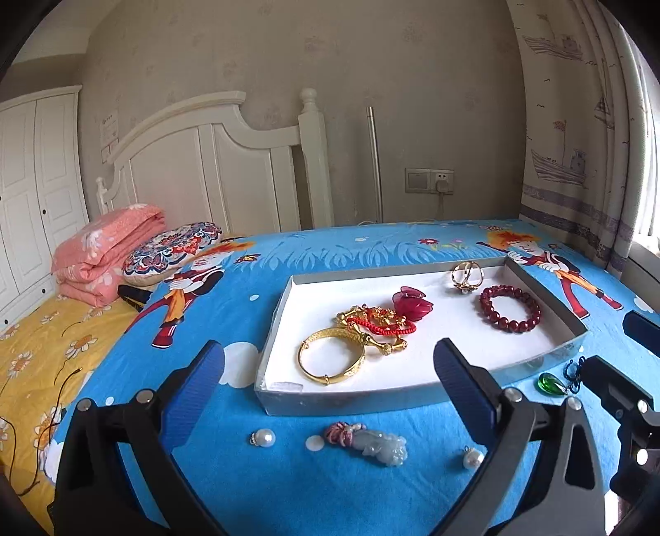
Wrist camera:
The camera is separated from point x=314, y=290 by 11.6 inches.
The scene depth at point x=300, y=179 is 33.6 inches.
The camera is separated from point x=220, y=381 by 7.7 inches.
Point x=458, y=139 lies at roughly 27.4 inches from the camera.
